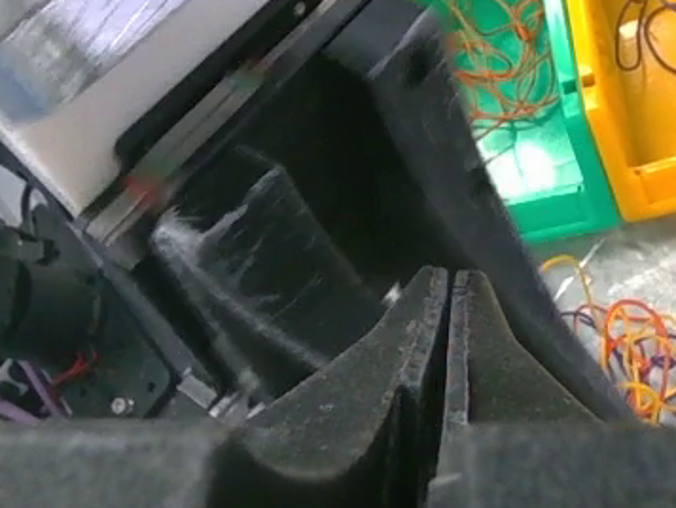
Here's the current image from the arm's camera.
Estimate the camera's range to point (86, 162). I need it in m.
It's roughly 0.142 m from the lens.

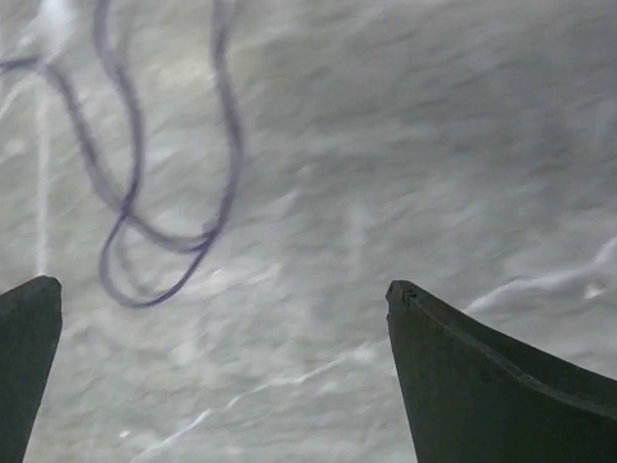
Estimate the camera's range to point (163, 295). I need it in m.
It's roughly 0.216 m from the lens.

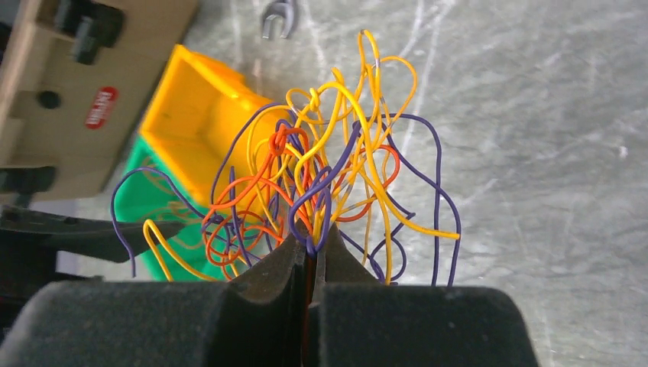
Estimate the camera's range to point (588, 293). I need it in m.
It's roughly 0.242 m from the lens.

